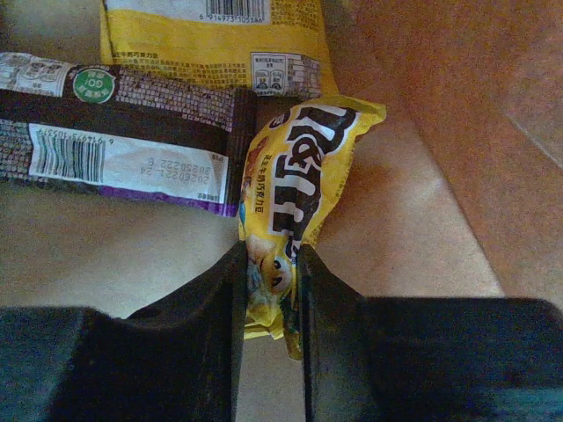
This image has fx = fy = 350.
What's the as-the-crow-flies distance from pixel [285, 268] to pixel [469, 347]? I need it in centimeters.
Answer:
10.3 cm
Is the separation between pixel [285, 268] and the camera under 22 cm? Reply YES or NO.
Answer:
YES
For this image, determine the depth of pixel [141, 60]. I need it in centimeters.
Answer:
15.3 cm
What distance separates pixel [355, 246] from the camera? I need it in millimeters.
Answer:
184 mm
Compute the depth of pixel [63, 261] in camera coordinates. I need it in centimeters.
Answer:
14.4 cm
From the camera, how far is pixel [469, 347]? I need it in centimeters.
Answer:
3.1 cm
